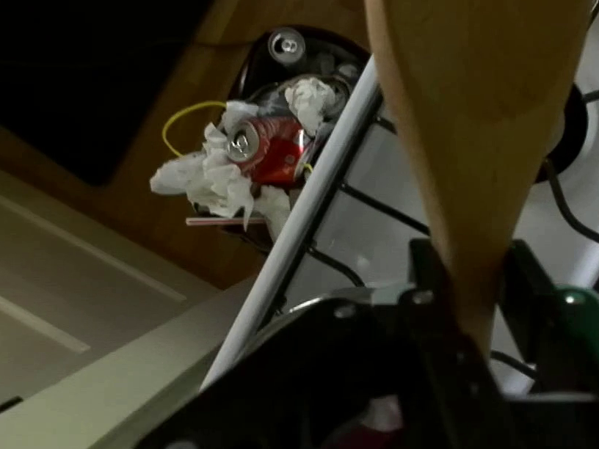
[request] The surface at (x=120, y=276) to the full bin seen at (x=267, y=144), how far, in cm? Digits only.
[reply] 75.0
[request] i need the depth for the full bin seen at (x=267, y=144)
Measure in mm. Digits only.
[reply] 689
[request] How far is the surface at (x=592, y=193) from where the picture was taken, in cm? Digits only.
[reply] 41.3
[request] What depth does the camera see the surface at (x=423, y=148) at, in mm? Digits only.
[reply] 131
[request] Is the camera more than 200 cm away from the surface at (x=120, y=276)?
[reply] No
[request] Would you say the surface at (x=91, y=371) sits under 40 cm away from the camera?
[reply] No
